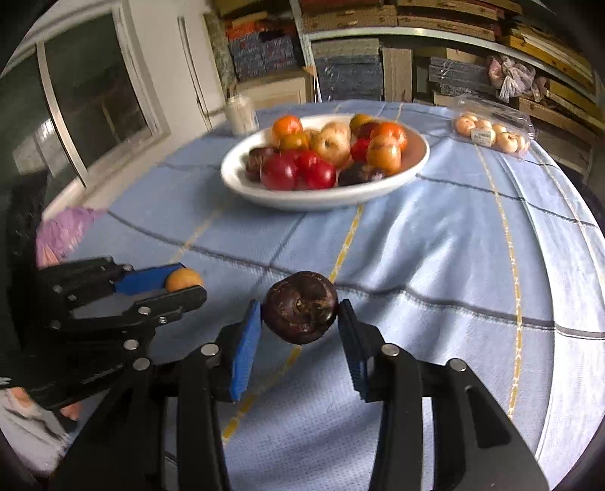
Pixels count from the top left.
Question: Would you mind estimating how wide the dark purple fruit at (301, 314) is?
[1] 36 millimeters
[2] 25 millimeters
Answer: 1

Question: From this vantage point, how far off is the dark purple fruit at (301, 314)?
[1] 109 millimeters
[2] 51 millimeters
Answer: 1

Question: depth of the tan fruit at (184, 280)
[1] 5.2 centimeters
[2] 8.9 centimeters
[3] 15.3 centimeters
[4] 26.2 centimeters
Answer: 3

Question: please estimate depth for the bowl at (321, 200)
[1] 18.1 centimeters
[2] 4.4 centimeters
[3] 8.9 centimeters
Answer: 1

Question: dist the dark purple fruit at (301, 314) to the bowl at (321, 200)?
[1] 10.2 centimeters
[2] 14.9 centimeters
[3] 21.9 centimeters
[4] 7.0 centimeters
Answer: 1

